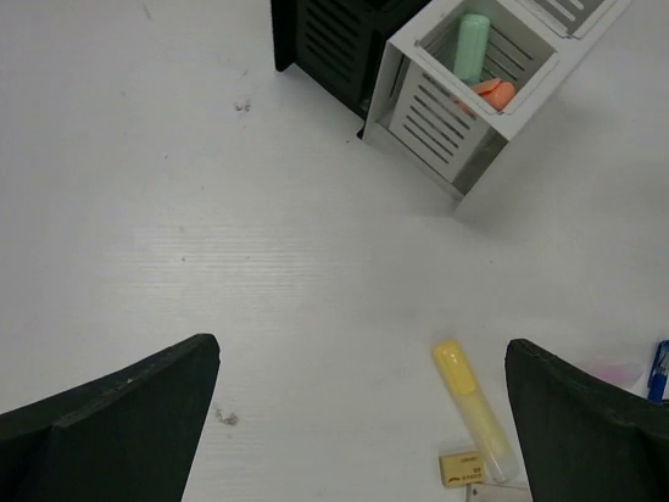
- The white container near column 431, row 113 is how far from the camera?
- 14.2 inches
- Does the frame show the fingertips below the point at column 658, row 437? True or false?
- False
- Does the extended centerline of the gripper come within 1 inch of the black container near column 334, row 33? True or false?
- False
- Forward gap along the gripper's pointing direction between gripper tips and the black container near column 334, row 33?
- 11.7 inches
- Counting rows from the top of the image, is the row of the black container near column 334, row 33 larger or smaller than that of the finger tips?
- Smaller
